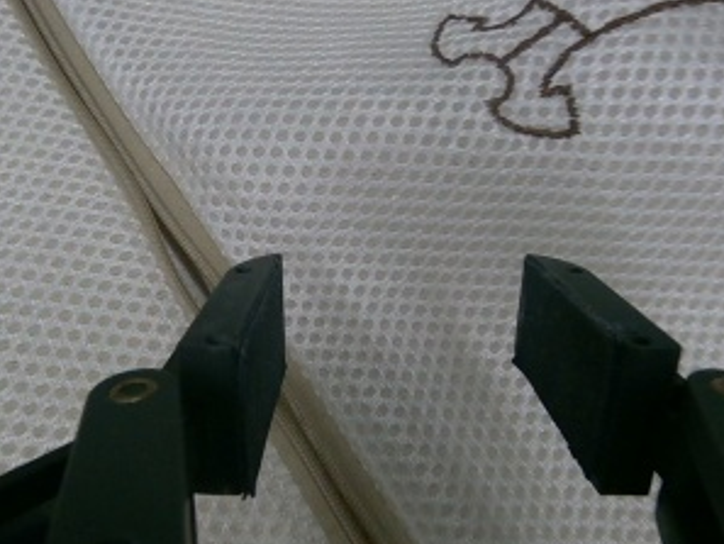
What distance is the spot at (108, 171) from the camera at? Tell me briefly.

The spot at (108, 171) appears at a camera distance of 139 mm.

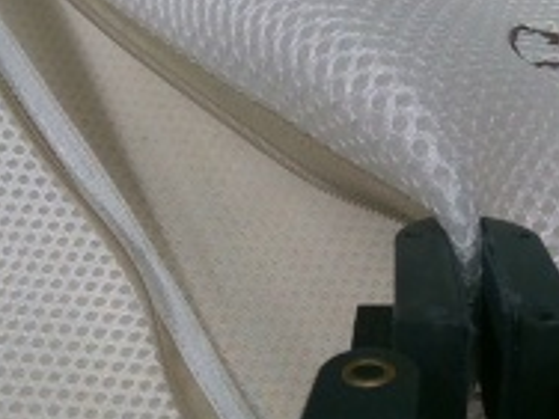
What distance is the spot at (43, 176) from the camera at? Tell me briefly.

The spot at (43, 176) appears at a camera distance of 181 mm.

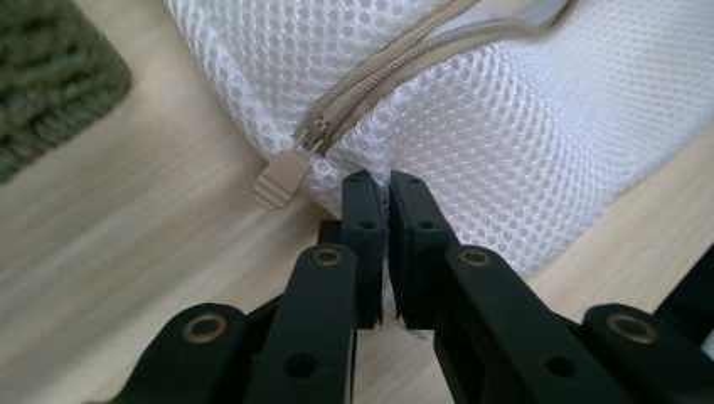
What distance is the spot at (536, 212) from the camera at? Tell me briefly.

The spot at (536, 212) appears at a camera distance of 114 mm.

